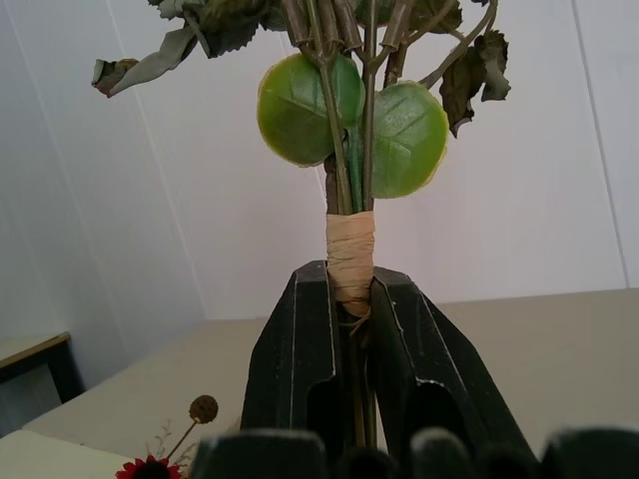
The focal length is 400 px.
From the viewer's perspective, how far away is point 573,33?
0.462m

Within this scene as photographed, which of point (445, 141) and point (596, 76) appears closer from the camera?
point (445, 141)

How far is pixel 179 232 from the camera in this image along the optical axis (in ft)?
2.814

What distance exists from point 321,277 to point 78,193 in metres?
1.041

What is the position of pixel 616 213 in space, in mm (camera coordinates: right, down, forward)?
(372, -30, 483)

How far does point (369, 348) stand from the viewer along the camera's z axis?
82mm

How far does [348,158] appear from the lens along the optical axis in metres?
0.089

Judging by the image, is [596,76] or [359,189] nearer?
[359,189]

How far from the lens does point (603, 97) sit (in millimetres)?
463

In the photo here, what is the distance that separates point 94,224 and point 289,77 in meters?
1.014

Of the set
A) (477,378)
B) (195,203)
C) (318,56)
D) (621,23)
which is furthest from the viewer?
(195,203)

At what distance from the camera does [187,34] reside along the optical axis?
10.7 cm

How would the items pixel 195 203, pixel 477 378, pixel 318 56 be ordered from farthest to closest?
pixel 195 203, pixel 318 56, pixel 477 378

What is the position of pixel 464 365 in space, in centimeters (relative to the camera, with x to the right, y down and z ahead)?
(2.4, 2.1, 6.4)

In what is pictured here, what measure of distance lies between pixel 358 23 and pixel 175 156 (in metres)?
0.779

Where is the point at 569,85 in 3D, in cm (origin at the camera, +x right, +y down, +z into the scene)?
(30.9, -18.5, 47.5)

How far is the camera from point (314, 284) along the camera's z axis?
0.081m

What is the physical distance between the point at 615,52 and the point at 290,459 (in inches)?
22.91

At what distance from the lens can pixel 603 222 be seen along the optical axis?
1.613ft

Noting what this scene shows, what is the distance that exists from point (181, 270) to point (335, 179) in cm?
85.6

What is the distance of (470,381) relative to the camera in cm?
6.2

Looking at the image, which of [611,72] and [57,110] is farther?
[57,110]

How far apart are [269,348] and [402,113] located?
6.1cm
